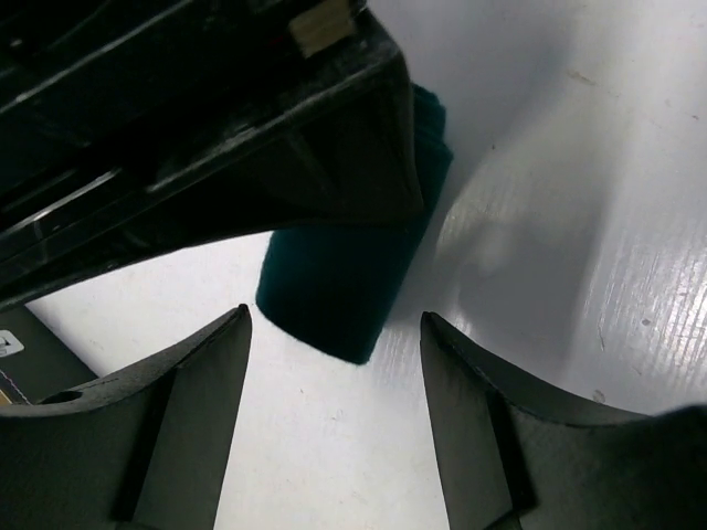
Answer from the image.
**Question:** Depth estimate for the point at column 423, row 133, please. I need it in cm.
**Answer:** about 14 centimeters

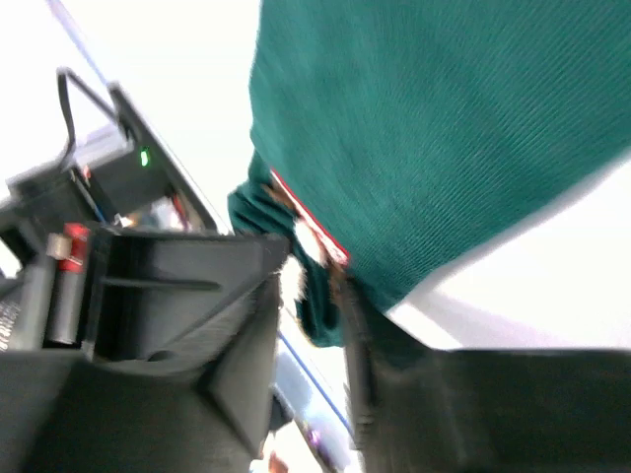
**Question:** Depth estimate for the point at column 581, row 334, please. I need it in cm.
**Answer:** about 9 centimeters

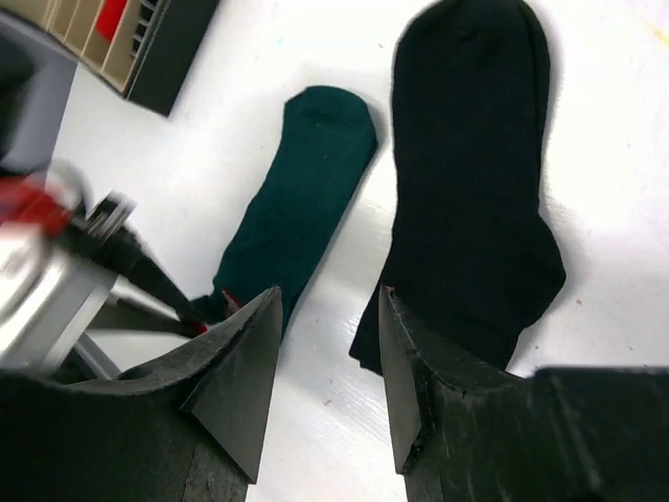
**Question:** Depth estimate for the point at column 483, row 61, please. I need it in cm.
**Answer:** about 23 centimeters

